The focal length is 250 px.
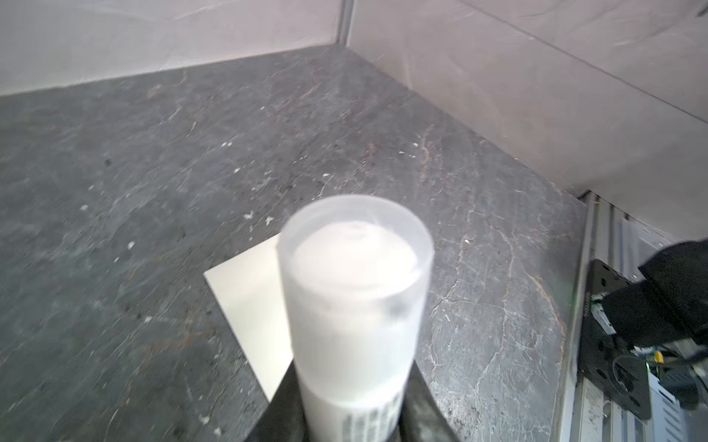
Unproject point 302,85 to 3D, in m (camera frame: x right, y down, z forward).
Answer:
(-0.106, -0.239, 0.512)

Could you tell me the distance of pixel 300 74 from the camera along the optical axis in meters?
0.541

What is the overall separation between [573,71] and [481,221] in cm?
34.8

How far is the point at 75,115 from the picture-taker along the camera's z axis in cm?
32.6

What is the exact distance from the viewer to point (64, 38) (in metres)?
0.349

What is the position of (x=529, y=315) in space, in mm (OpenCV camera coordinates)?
(222, 125, 311)

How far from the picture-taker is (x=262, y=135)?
392 mm

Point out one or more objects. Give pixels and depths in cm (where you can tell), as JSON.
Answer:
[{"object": "envelope", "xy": [252, 306], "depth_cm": 24.0}, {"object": "small white tube", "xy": [356, 306]}]

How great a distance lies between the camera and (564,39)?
1.503 feet

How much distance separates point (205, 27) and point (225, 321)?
0.509 m

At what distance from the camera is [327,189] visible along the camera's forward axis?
0.357m

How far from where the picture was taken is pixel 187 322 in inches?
8.69

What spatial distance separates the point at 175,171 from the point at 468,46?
622mm

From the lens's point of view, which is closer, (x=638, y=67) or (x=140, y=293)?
(x=140, y=293)

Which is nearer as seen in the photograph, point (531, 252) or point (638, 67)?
point (531, 252)

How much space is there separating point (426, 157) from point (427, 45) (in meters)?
0.327

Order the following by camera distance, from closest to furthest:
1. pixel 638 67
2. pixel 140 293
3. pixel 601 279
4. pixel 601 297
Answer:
pixel 140 293, pixel 601 297, pixel 601 279, pixel 638 67

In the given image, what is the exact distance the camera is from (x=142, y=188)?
0.288m
